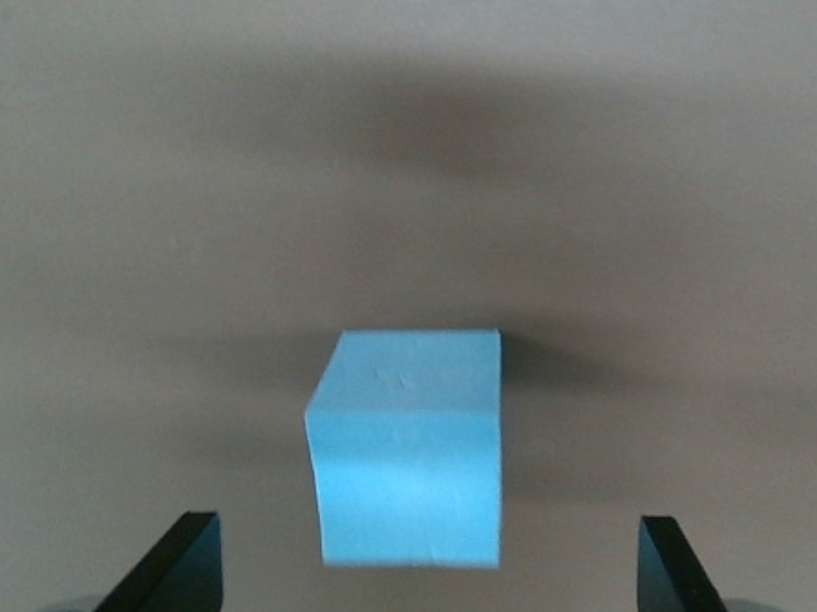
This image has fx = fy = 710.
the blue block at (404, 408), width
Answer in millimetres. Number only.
60
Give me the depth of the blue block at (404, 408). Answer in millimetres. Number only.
229
